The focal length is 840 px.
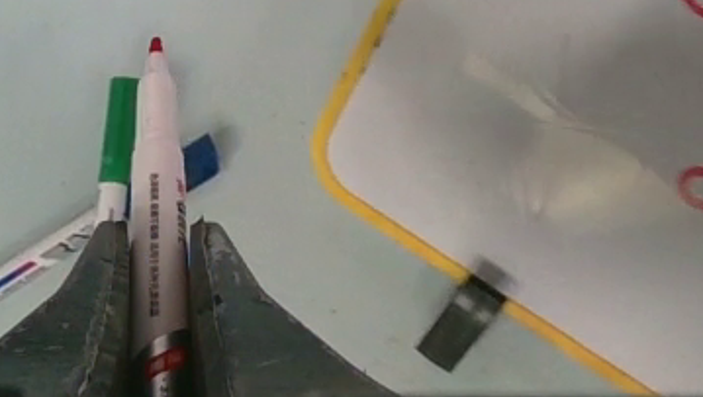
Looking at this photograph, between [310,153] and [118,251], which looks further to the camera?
[310,153]

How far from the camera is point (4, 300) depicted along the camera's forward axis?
0.28 m

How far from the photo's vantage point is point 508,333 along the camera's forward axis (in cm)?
29.8

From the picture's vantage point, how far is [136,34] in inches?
12.83

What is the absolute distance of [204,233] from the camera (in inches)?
5.22

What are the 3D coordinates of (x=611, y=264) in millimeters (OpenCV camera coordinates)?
(73, 19, 265)

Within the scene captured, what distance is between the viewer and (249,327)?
0.313ft

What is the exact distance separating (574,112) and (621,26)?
0.03 metres

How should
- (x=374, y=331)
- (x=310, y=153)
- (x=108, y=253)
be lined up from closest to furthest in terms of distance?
(x=108, y=253) → (x=374, y=331) → (x=310, y=153)

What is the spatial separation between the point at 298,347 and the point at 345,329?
204mm

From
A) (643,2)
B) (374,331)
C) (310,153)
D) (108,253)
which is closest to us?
(108,253)

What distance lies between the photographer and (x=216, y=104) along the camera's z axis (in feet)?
1.04

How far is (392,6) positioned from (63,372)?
7.78 inches

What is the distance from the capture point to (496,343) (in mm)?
296

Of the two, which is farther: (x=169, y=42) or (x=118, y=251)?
(x=169, y=42)

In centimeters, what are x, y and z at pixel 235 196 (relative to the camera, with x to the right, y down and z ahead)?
(-4.2, -0.1, 30.6)

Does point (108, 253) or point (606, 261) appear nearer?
point (108, 253)

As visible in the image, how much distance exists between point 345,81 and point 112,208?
0.09 m

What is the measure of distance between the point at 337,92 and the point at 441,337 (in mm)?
83

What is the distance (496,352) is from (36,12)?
0.22 metres

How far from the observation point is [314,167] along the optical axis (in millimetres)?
312

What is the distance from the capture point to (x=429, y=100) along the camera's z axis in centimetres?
26.5

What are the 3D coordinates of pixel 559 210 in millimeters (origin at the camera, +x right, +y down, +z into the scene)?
(58, 3, 264)
